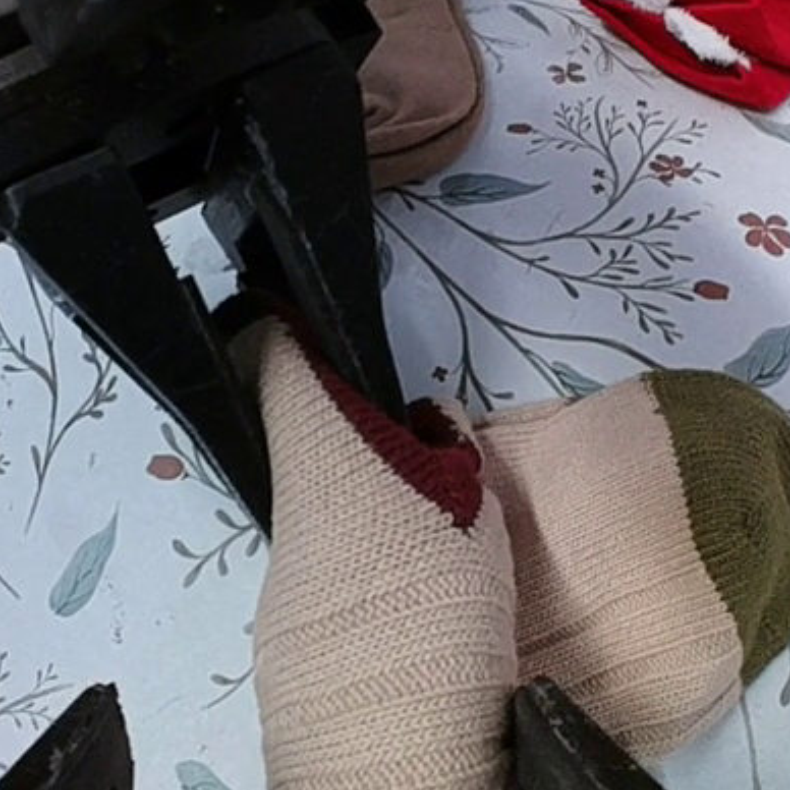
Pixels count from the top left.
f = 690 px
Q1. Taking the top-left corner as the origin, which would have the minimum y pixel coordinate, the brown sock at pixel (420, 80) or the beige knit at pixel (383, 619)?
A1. the brown sock

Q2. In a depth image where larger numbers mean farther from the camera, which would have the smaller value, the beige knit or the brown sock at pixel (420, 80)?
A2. the beige knit

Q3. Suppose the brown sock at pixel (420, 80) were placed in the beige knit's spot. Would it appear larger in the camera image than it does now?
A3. yes

